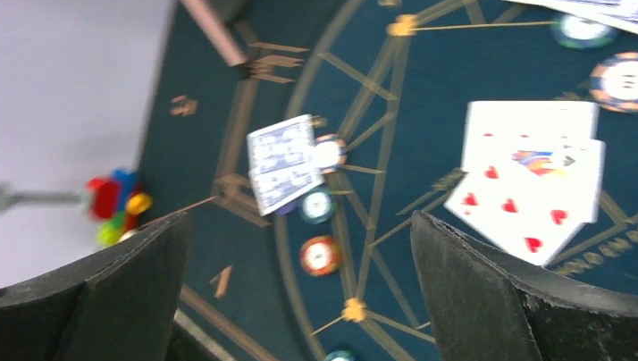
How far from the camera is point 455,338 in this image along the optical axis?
10.7 centimetres

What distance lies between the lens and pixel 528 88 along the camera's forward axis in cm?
32.6

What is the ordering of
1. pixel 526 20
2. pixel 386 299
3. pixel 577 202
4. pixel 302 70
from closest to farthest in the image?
pixel 577 202 < pixel 526 20 < pixel 386 299 < pixel 302 70

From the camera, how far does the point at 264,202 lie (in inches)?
18.64

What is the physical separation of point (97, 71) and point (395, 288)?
22.19 inches

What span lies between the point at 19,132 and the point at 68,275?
2.037 feet

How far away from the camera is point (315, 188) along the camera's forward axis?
0.432m

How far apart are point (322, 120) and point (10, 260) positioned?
56.7 cm

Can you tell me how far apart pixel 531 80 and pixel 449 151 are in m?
0.087

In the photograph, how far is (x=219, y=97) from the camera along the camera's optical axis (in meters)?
0.543

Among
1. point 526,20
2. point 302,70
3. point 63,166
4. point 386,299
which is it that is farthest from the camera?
point 63,166

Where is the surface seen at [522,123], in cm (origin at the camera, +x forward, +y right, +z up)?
(32.8, 16.9, 4.7)

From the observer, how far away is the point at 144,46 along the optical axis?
650 millimetres

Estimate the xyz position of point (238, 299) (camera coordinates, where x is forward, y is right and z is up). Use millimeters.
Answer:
(507, -106, -156)

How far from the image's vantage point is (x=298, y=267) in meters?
0.452

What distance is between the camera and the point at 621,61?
0.283m

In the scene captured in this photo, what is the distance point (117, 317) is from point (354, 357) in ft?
1.187

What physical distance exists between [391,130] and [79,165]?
0.538 meters

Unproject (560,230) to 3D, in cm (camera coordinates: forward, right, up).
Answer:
(31.1, 18.9, -4.0)

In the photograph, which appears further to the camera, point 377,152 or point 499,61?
point 377,152

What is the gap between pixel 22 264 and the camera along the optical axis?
0.623m

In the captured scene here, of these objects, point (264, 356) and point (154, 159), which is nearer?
point (264, 356)

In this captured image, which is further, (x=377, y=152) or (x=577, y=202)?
(x=377, y=152)
